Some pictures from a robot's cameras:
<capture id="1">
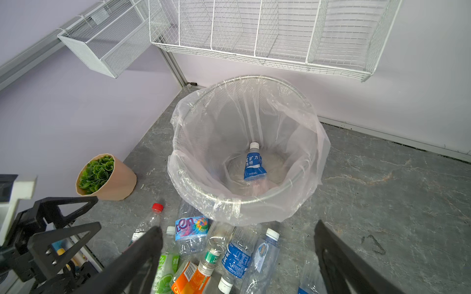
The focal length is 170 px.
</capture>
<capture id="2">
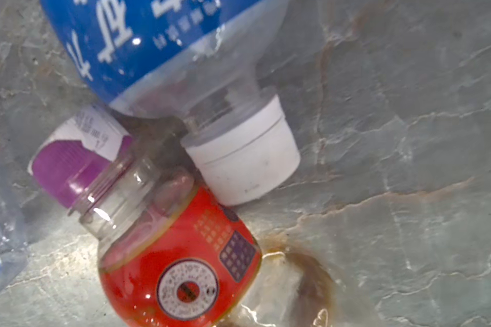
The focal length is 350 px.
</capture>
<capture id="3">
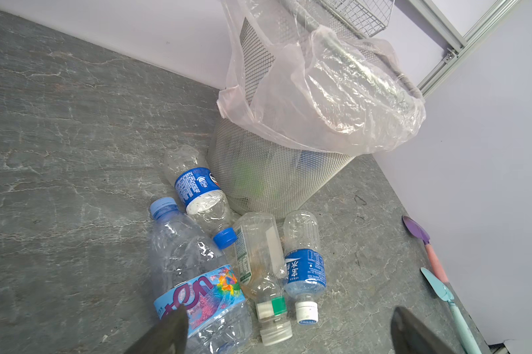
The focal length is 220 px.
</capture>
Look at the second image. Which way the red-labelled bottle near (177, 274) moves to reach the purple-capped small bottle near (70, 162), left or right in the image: left.
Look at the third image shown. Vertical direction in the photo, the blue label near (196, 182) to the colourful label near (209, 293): down.
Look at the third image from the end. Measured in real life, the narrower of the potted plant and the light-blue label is the light-blue label.
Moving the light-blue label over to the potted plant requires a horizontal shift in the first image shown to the left.
